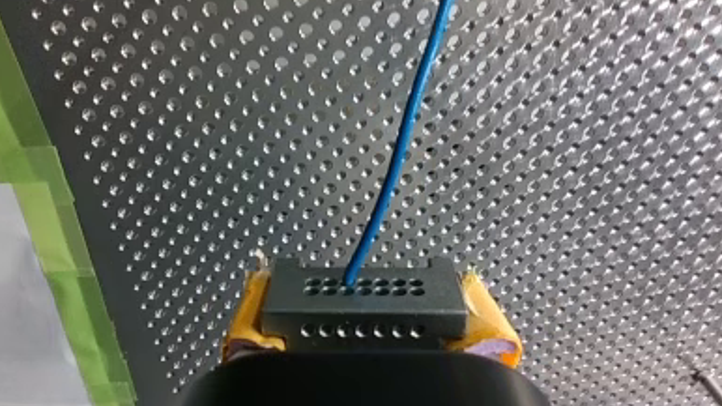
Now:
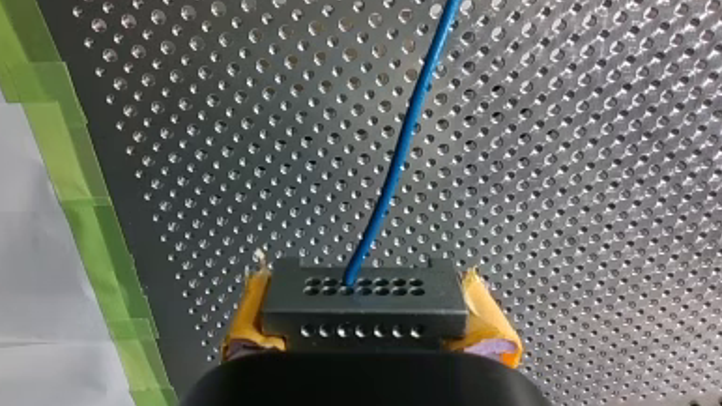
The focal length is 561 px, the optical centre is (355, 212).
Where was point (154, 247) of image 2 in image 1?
[134, 315]
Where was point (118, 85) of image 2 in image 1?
[105, 167]
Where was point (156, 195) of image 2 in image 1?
[137, 266]
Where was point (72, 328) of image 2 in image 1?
[51, 392]
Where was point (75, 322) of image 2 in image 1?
[55, 387]
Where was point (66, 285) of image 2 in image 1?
[47, 351]
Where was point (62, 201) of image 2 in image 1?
[47, 272]
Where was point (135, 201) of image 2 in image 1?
[118, 272]
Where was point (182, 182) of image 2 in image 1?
[163, 254]
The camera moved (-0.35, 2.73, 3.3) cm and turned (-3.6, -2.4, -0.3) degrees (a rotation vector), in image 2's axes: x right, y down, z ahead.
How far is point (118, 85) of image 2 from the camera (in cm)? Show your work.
Match in image 1: (105, 167)
Lens distortion: small
Without the rotation = (105, 167) rotated by (3.6, 2.4, 0.3) degrees = (131, 131)
Shift in y = 131 - 85 = 46 px
Pixels from centre = 131 - 212 = -81 px
Depth = (focal length · move down - pixels from centre · move ahead) / shift = (561 · 2.73 - (-81) · 3.3) / 46 = (1531.53 - (-267.3)) / 46 = 1798.83 / 46 = 39.1 cm
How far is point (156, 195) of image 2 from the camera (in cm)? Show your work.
Match in image 1: (137, 266)
Lens distortion: small
Without the rotation = (137, 266) rotated by (3.6, 2.4, 0.3) degrees = (164, 229)
Shift in y = 229 - 195 = 34 px
Pixels from centre = 229 - 212 = 17 px
Depth = (focal length · move down - pixels from centre · move ahead) / shift = (561 · 2.73 - 17 · 3.3) / 34 = (1531.53 - 56.1) / 34 = 1475.43 / 34 = 43.4 cm
